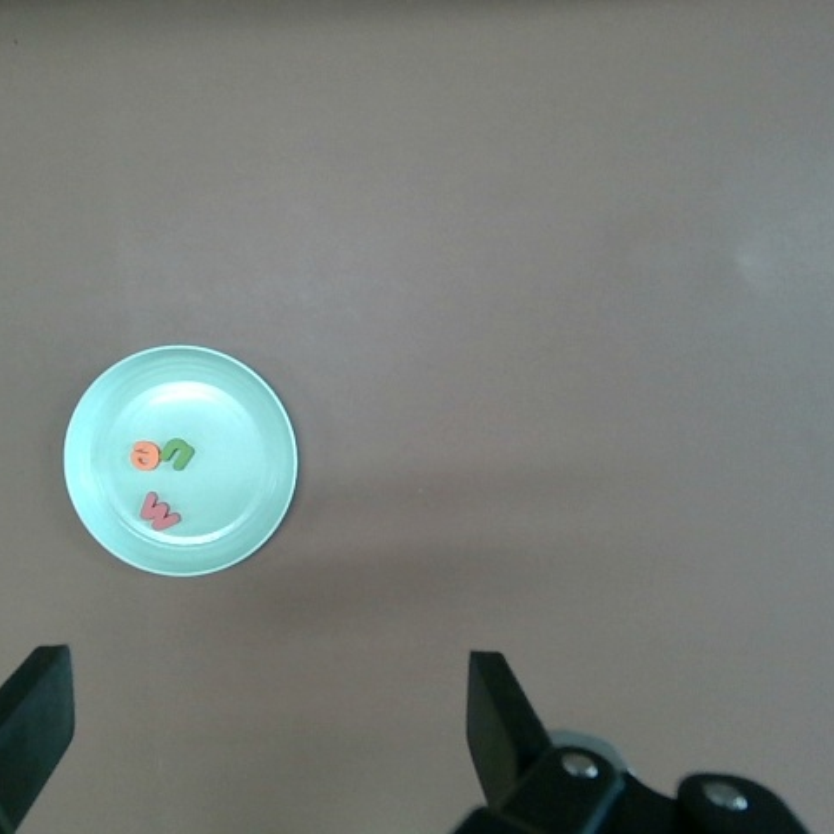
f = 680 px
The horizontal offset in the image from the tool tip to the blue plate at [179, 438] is 109 millimeters left.
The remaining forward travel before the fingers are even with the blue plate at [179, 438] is 430 millimeters.
